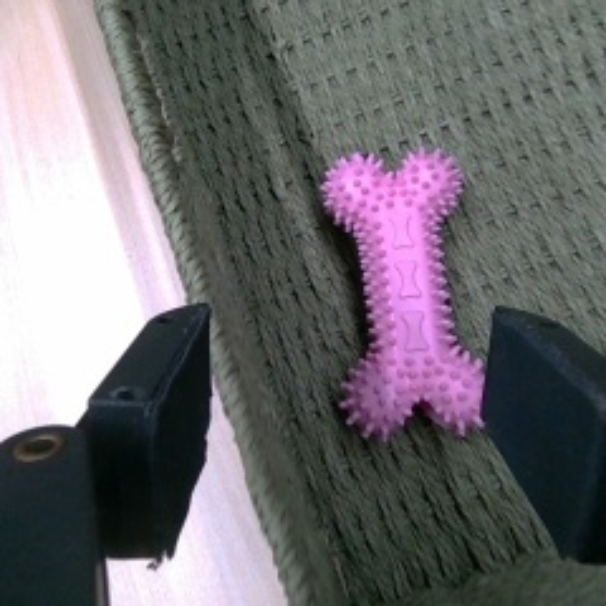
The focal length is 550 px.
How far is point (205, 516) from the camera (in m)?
0.233
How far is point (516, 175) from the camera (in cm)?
25.1
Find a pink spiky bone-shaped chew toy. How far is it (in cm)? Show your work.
Location: (390, 208)
Edge pixels: (394, 172), (414, 406)
Apparent size = √((414 − 394)² + (406 − 172)²) = 235 px
True size ≈ 9.5 cm
Distance from the camera = focal length × true size ÷ apparent size = 550 × 9.5 ÷ 235 = 22.2 cm
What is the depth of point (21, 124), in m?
0.290
